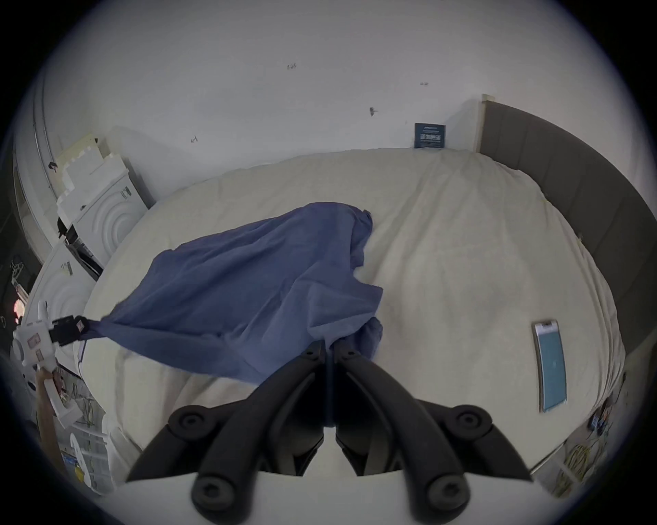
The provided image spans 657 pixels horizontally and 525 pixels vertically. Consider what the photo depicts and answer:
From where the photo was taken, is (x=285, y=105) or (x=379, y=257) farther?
(x=285, y=105)

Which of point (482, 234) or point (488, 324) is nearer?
point (488, 324)

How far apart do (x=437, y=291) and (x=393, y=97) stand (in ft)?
3.03

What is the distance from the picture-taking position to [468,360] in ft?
0.68

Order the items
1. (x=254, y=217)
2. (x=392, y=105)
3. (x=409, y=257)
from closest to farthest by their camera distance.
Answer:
(x=409, y=257) → (x=254, y=217) → (x=392, y=105)

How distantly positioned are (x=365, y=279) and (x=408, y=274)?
7.5 centimetres

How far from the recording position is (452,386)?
0.625 ft

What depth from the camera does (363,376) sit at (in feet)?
0.23

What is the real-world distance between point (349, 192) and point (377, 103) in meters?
0.62

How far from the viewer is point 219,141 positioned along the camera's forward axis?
822 mm

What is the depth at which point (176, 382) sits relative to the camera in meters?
0.23

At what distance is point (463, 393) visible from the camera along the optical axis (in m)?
0.18

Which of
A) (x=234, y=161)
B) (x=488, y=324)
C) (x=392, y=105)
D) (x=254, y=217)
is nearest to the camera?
(x=488, y=324)

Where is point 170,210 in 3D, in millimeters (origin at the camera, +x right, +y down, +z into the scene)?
(-783, -262, 731)

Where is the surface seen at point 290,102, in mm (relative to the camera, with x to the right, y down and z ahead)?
(-182, -763, 705)

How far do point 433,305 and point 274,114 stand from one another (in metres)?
1.02

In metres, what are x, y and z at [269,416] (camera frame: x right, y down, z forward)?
(-0.019, 0.050, 0.049)

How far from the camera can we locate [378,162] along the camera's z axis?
2.162 feet

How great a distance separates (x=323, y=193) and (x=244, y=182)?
41.4 cm

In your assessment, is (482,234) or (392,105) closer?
(482,234)

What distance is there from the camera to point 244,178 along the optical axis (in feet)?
2.50

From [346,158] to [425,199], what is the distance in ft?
1.41

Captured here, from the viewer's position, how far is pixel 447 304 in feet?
0.87
